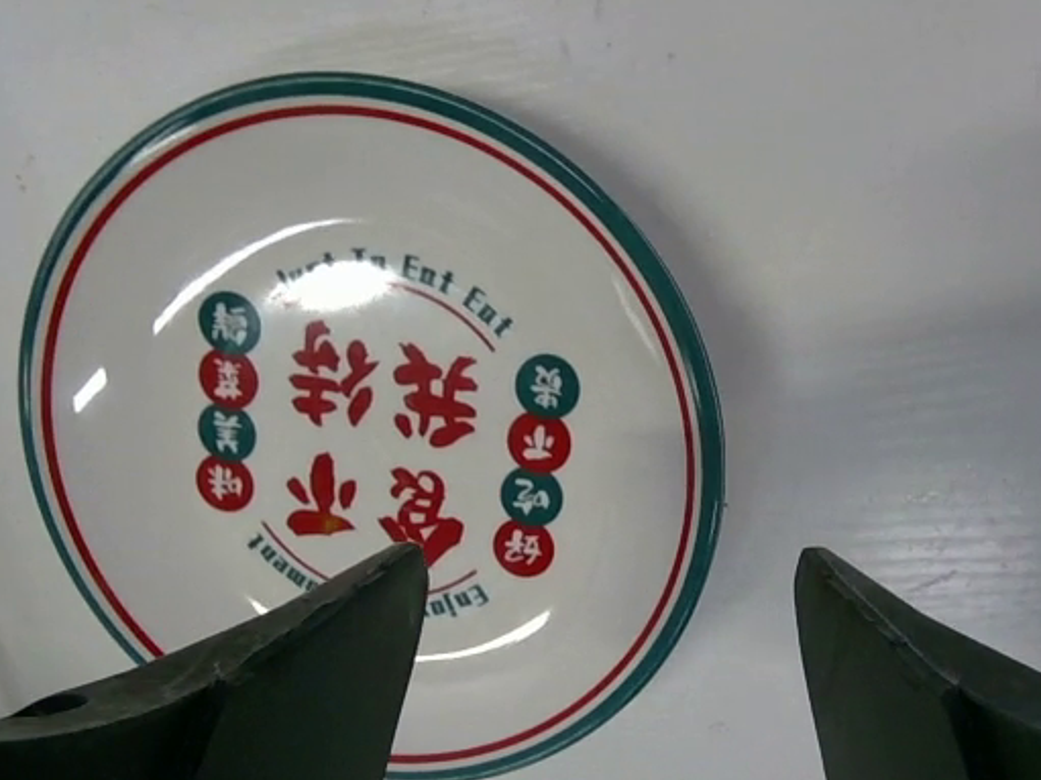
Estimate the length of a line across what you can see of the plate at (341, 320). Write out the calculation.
True size: about 20.2 cm
Opposite edges: (43, 257), (705, 572)
Apparent size = sqrt((705 - 43)^2 + (572 - 257)^2) = 733 px
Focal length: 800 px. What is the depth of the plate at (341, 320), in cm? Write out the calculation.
Depth = focal length * true size / apparent size = 800 * 20.2 / 733 = 22.0 cm
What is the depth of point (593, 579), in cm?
24.1
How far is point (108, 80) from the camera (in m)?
0.224
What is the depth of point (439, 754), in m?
0.259
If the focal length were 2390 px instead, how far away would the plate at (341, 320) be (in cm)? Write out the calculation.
Depth = focal length * true size / apparent size = 2390 * 20.2 / 733 = 65.9 cm
